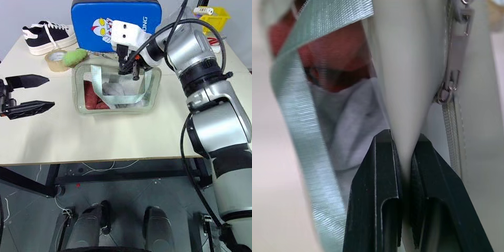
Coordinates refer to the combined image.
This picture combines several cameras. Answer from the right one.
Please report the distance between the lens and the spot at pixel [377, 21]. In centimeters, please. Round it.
Close to 7cm.
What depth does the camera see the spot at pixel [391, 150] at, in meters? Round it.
It's roughly 0.07m from the lens.
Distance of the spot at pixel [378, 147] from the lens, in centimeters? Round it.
Maybe 7cm.
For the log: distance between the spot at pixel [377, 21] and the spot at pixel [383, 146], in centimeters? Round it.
About 4cm apart.
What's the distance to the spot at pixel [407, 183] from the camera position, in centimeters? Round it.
Somewhere near 7cm.
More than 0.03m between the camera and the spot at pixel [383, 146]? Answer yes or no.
yes
